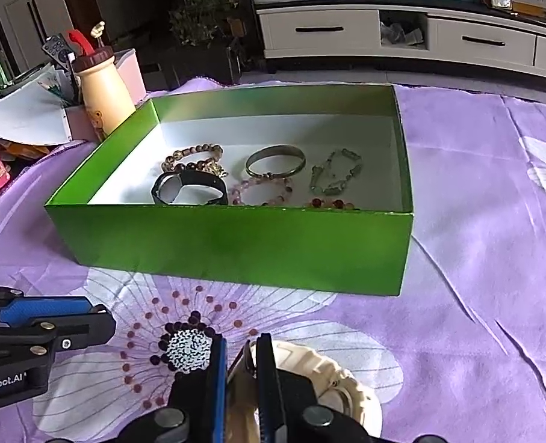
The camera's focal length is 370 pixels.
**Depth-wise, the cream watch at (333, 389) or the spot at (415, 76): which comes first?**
The cream watch at (333, 389), by the look of it.

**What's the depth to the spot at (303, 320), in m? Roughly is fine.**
That's 0.24 metres.

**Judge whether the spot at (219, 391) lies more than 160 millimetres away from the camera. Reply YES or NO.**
NO.

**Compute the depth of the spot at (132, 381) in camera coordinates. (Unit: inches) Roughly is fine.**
About 8 inches.

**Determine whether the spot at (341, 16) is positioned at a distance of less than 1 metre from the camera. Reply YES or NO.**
NO.

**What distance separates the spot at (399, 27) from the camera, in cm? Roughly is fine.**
Roughly 163 centimetres.

